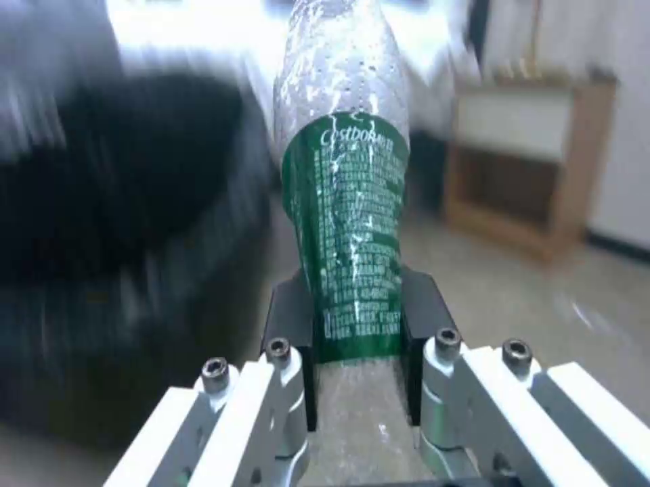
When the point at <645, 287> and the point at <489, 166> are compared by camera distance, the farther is the point at <489, 166>.
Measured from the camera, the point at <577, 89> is 36.0 inches away.
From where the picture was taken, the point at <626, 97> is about 42.7 inches away.
